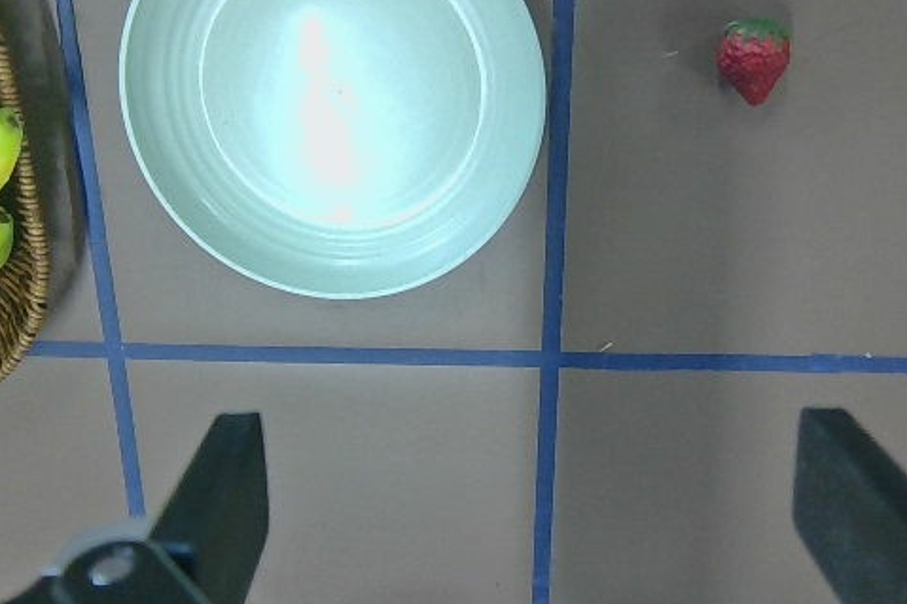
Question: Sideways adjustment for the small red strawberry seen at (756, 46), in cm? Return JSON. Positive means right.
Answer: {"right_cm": 11}

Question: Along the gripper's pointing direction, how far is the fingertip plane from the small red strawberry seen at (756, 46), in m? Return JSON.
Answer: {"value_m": 0.26}

